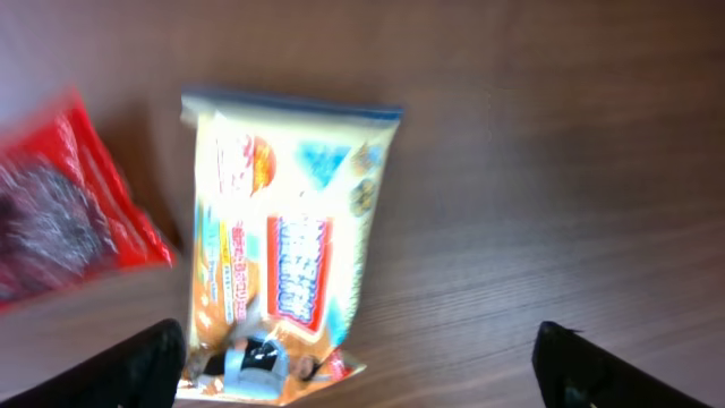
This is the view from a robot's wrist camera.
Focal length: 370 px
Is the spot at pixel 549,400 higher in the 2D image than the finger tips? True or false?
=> false
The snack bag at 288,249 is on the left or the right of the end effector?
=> left
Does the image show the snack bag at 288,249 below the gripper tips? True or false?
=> false
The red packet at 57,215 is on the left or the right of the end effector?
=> left
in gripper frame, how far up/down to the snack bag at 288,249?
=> down 50 millimetres
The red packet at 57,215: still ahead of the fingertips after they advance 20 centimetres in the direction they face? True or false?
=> false
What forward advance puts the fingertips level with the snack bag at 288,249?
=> approx. 123 millimetres
